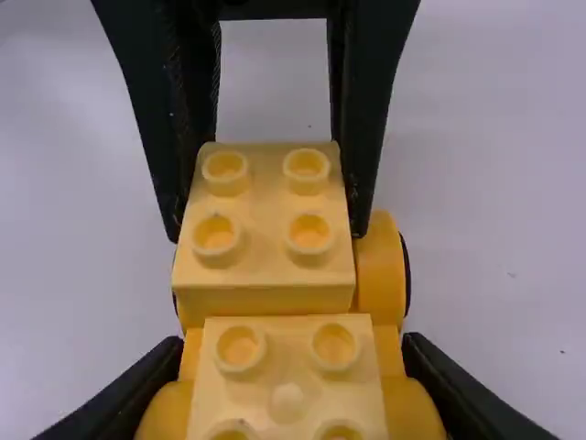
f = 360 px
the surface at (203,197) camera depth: 7.2 centimetres
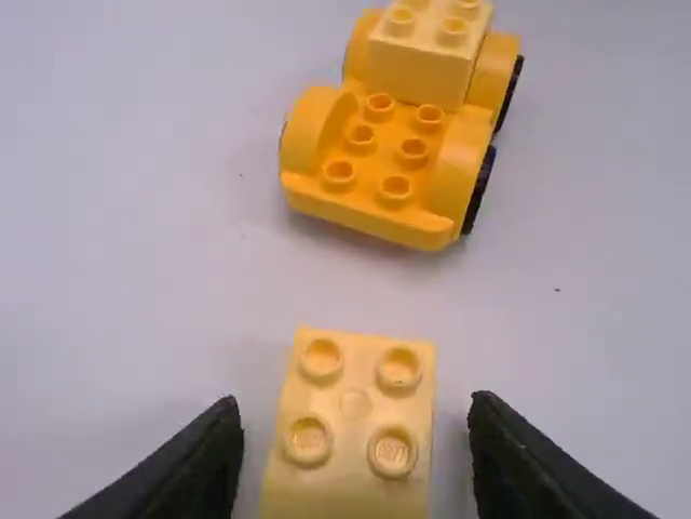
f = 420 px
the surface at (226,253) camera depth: 13.1 centimetres
